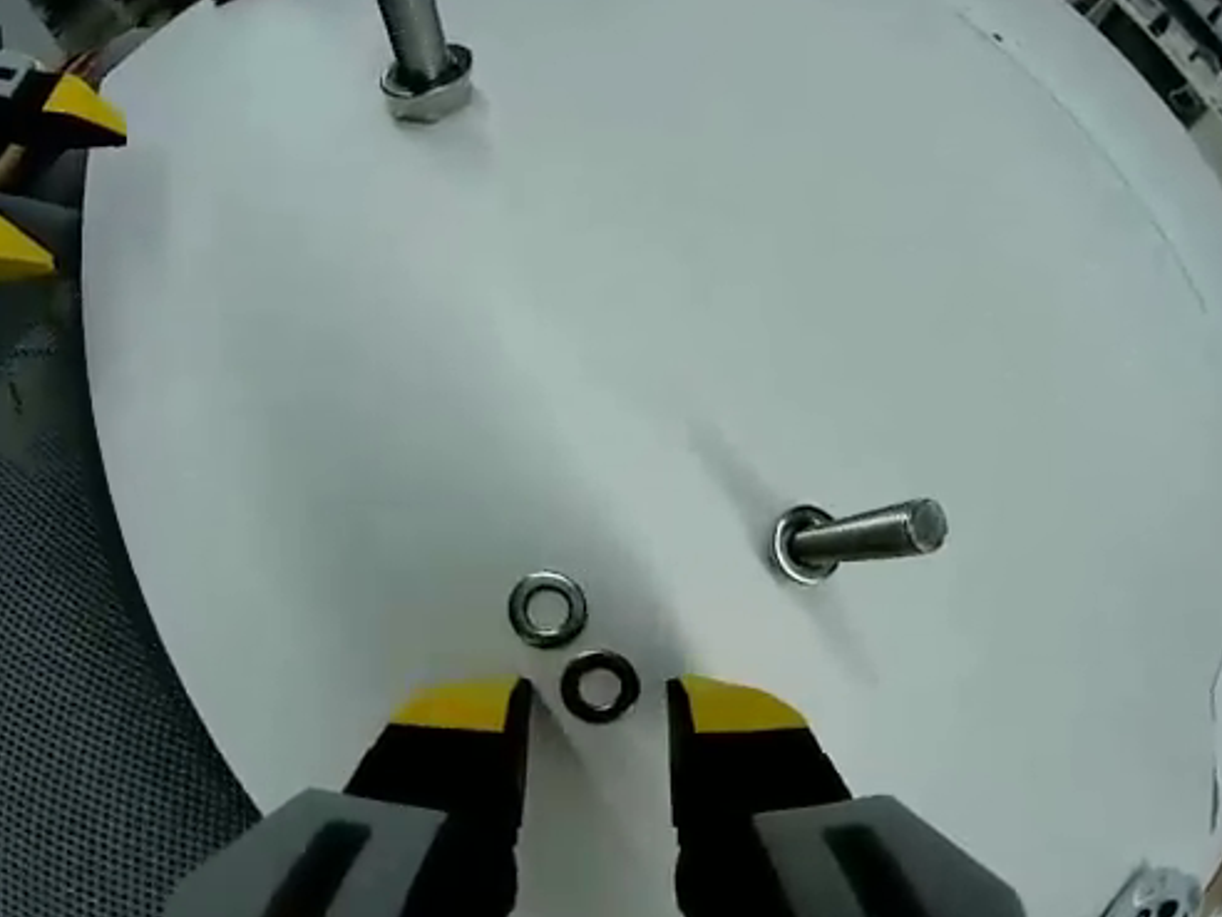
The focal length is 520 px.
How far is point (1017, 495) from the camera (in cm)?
13.0
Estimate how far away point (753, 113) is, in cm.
16.7
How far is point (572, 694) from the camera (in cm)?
12.2
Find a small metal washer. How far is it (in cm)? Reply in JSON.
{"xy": [547, 580], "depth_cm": 12.9}
